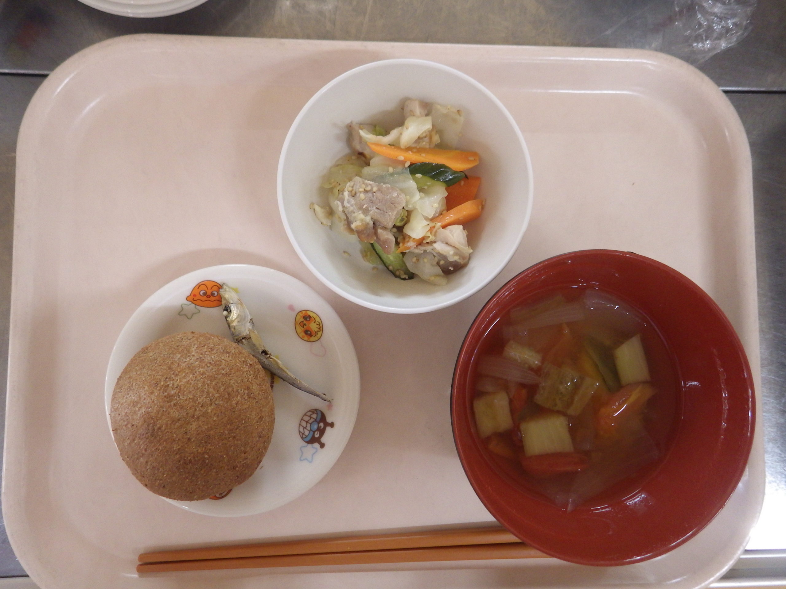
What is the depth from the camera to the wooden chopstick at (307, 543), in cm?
27.5
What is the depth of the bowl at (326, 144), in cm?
26.5
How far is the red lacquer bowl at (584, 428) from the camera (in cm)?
25.8
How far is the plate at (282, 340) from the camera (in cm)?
27.1
